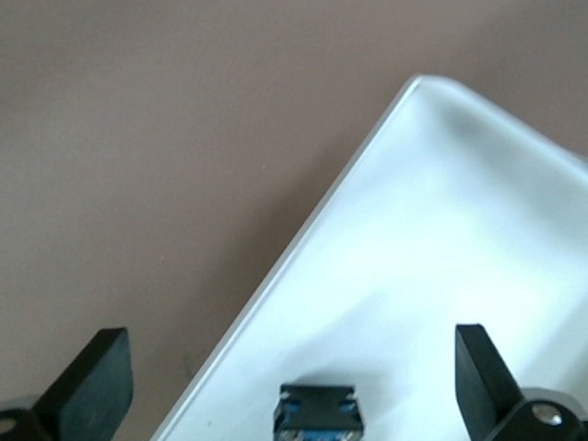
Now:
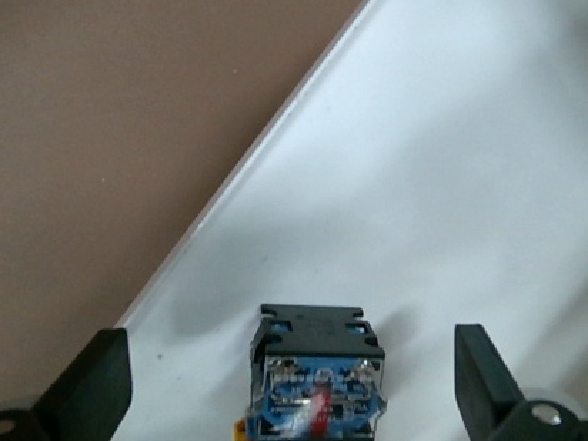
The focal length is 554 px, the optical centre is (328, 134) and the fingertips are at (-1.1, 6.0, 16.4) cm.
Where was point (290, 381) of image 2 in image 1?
out of view
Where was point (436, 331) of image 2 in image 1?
[409, 402]
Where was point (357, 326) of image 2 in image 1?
[348, 403]
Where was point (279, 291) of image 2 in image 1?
[293, 375]
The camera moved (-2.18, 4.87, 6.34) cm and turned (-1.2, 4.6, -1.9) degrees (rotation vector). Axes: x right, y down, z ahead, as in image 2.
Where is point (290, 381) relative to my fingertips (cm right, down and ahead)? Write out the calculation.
In image 1: out of view, so can't triangulate
Estimated depth ≈ 15.0 cm
Right of the camera = (x - centre x) * depth / focal length = (290 - 328) * 15.0 / 554 = -1.0 cm
Down from the camera = (y - centre y) * depth / focal length = (381 - 134) * 15.0 / 554 = 6.7 cm
Offset = (right, down, depth) - fingertips = (-1.0, 6.7, 15.0) - (-1.1, 6.0, 16.4) = (0.1, 0.7, -1.4) cm
Would the fingertips close on that exact spot? yes
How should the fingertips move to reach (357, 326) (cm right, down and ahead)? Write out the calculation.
In image 1: (348, 403)
Lens distortion: small
Corrected for the turn = (348, 403) rotated by (1.2, -4.6, 1.9) degrees = (295, 389)
Parallax in y = 389 - 326 = 63 px
Pixels from centre = 389 - 134 = 255 px
Depth = (focal length * move down - pixels from centre * move ahead) / parallax = (554 * 4.87 - 255 * 6.34) / 63 = (2697.98 - 1616.7) / 63 = 1081.28 / 63 = 17.2 cm
Right of the camera = (x - centre x) * depth / focal length = (357 - 328) * 17.2 / 554 = 0.9 cm
Down from the camera = (y - centre y) * depth / focal length = (326 - 134) * 17.2 / 554 = 6.0 cm
Offset = (right, down, depth) - fingertips = (0.9, 6.0, 17.2) - (-1.1, 6.0, 16.4) = (2.0, 0.0, 0.8) cm
Would the fingertips close on that exact spot? maybe
